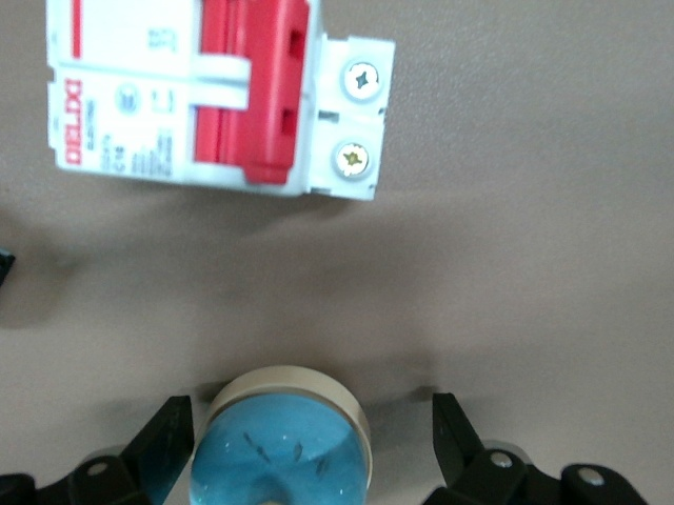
- what depth is the point at (221, 365) at
Give it in millimetres. Leave out the unit.
= 148
- From this vantage point, how far off is the point at (284, 368)? Give it in millimetres. Leave out the unit.
= 143
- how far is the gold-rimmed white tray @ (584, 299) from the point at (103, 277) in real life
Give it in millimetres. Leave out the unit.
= not in this picture
